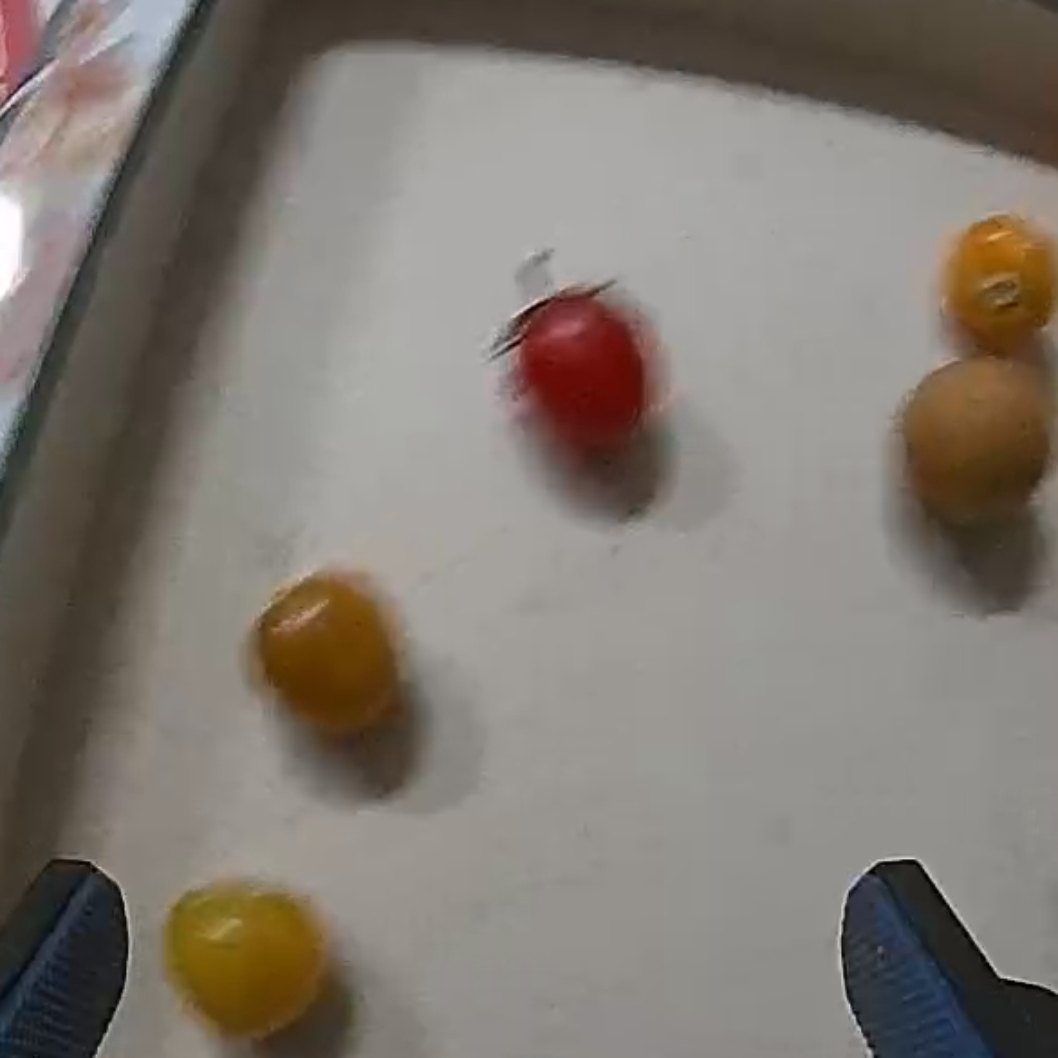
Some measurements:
Measured across, the cherry tomato at (578,349) comes to 0.02 m.
